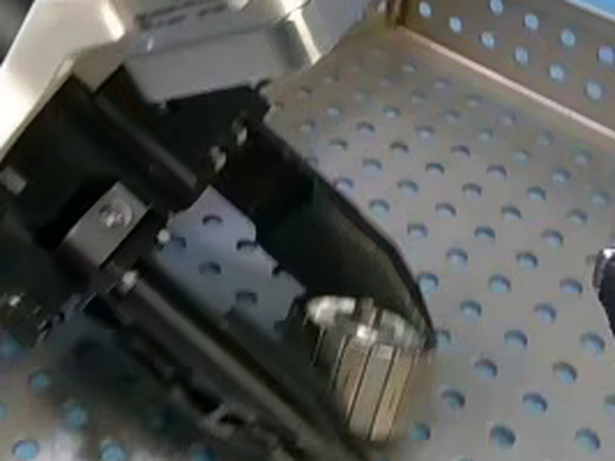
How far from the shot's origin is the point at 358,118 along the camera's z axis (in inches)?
12.77

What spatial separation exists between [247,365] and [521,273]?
0.110 metres

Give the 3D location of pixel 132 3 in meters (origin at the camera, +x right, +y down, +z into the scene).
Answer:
(-0.029, -0.037, 0.145)

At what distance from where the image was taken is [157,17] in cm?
14.6

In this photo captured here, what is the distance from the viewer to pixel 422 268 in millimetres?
273

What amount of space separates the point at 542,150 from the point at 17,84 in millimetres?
206

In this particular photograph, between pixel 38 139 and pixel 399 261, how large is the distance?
95mm

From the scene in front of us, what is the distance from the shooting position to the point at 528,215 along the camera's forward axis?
0.296 meters

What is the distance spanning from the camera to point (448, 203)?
0.296m

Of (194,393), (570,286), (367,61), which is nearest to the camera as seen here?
(194,393)

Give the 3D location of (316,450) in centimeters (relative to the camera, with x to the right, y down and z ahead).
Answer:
(0.1, 4.9, 20.7)

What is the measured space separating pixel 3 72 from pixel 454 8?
228 millimetres

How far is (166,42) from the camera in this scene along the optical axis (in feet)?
0.494

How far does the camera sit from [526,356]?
0.252 m

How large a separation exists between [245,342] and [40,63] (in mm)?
75

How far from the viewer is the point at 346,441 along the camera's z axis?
0.691ft

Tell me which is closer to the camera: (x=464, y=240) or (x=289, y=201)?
(x=289, y=201)

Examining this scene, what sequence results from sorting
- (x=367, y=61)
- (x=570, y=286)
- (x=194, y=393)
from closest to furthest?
(x=194, y=393) < (x=570, y=286) < (x=367, y=61)

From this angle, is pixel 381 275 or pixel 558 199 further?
pixel 558 199

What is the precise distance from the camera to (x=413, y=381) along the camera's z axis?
0.717 feet

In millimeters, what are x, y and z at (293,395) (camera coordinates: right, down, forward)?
(-4, 36, 202)
